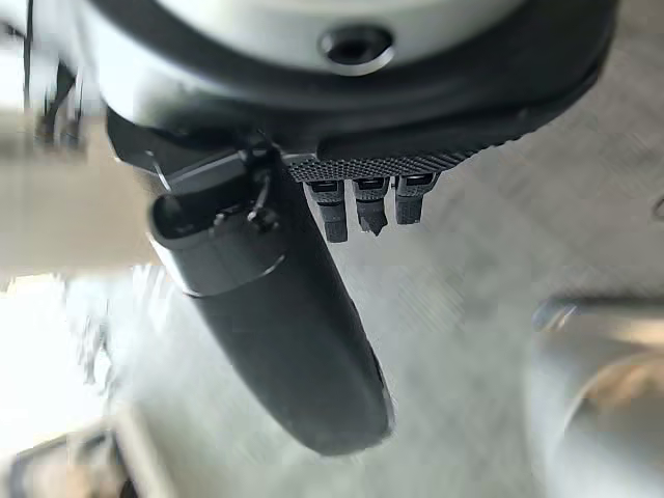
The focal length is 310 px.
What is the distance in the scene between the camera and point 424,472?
2.645 ft

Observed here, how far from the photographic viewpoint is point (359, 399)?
87 millimetres

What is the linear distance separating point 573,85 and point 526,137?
629 mm

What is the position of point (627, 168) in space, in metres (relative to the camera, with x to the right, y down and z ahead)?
(0.456, -0.140, 0.480)

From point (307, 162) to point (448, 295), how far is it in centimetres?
70.4

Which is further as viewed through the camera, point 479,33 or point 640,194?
point 640,194

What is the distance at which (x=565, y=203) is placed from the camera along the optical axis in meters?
0.541

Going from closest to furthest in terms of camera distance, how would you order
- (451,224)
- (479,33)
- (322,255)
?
(479,33) → (322,255) → (451,224)

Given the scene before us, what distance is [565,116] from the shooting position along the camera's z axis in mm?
533

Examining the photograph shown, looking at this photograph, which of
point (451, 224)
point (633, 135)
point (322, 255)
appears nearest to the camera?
point (322, 255)

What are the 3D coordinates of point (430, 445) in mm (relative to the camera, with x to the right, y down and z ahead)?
(247, 466, 786)

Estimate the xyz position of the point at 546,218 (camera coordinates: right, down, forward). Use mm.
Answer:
(388, -74, 565)

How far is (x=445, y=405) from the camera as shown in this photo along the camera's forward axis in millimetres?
742

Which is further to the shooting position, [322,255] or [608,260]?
[608,260]

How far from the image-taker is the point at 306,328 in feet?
0.242

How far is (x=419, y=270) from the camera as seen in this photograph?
0.765 m

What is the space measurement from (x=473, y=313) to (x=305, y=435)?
66.8 centimetres

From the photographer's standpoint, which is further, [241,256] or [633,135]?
[633,135]

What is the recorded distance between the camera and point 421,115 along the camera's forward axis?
6.1 cm

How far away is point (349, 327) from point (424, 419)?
2.763 feet

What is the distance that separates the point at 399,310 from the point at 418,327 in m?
0.064

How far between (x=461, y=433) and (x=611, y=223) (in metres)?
0.530

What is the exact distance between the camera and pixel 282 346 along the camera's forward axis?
0.245ft
